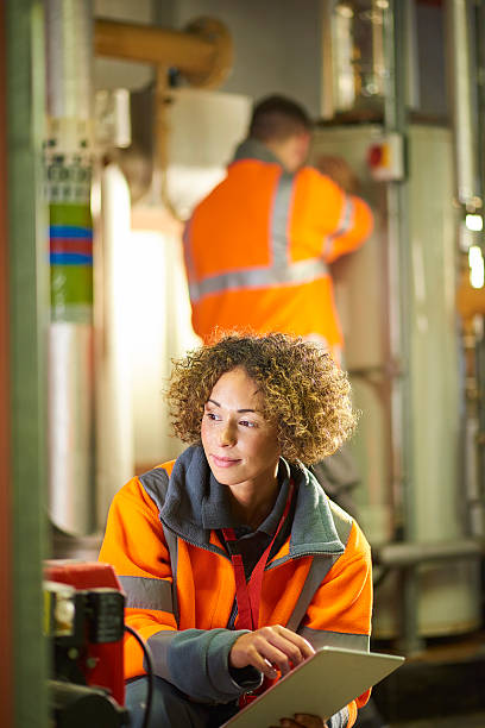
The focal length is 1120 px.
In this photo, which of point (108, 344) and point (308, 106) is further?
point (308, 106)

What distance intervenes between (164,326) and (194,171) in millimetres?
787

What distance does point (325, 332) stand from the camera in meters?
4.44

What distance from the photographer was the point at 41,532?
1.56 meters

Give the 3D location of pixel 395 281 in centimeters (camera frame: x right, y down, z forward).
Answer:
(65, -35, 477)

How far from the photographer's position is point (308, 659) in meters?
1.97

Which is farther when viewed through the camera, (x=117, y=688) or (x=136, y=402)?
(x=136, y=402)

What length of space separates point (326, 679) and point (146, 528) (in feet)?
1.59

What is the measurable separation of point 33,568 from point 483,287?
3358 millimetres

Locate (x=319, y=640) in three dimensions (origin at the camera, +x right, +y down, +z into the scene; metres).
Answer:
(0.16, 0.57, 2.32)

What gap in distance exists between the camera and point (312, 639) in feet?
7.61

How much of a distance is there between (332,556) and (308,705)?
0.31 m

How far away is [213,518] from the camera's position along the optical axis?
7.59ft

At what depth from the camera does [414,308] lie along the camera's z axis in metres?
4.79

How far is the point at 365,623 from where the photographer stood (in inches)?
93.2

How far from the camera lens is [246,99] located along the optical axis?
5238 millimetres

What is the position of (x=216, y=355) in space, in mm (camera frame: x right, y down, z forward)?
(-56, -19, 2439)

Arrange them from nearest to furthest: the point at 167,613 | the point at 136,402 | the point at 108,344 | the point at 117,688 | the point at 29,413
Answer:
the point at 29,413 < the point at 117,688 < the point at 167,613 < the point at 108,344 < the point at 136,402

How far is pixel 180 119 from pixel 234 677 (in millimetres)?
3380

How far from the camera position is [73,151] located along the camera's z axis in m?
3.98

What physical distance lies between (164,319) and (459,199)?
61.3 inches

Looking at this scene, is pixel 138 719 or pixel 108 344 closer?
pixel 138 719

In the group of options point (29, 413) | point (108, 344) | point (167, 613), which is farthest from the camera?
point (108, 344)
